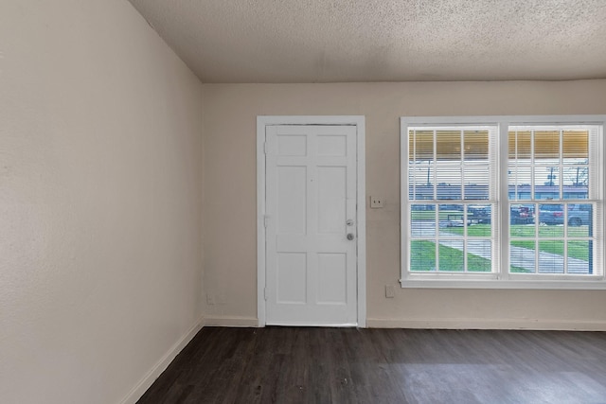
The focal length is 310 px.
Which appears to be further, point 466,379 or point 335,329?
point 335,329

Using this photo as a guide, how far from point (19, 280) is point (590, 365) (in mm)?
3655

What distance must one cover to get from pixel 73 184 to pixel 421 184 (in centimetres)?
289

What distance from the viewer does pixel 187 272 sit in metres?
2.87

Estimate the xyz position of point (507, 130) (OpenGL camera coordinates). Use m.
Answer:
(2.04, 0.72, -3.14)

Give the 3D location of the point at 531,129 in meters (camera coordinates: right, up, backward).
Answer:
(2.30, 0.73, -3.17)

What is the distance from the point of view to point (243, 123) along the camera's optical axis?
324cm

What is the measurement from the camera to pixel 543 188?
3174 millimetres

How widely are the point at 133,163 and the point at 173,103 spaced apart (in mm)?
820

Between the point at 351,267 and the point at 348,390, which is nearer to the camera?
the point at 348,390

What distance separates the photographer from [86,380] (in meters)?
1.57

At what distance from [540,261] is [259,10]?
344cm

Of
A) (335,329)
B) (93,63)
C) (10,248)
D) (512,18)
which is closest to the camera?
(10,248)

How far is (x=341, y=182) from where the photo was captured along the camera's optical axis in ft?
10.5

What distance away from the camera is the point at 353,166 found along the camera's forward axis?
10.4 feet

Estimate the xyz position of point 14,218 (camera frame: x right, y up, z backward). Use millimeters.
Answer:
(-1089, -61, -1188)

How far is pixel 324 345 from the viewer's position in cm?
276

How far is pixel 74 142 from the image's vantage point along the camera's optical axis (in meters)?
1.49

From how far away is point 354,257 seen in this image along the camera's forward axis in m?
3.19

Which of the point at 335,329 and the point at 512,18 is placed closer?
the point at 512,18

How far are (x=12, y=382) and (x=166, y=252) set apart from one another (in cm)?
129

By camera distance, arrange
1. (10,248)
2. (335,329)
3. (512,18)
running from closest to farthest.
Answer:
(10,248), (512,18), (335,329)

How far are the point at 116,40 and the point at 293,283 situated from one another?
2.46 meters
